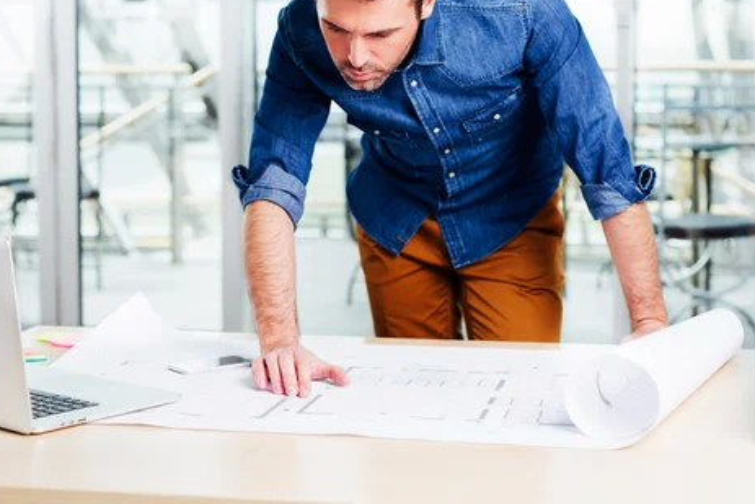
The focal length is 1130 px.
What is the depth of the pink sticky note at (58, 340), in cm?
172.0
